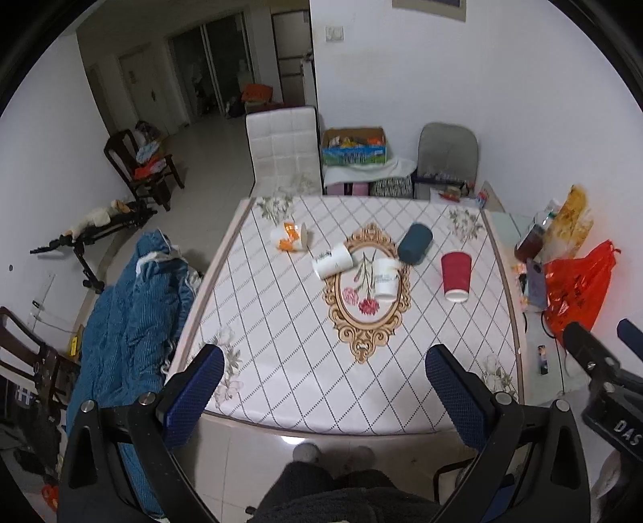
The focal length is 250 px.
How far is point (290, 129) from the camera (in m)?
1.184
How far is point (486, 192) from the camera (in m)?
1.122
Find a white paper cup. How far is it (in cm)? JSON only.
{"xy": [338, 260], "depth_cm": 58.5}
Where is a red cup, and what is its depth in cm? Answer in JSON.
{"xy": [456, 264], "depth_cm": 54.1}
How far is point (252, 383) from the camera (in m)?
0.480
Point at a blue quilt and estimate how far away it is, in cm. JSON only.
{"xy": [135, 320], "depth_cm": 81.9}
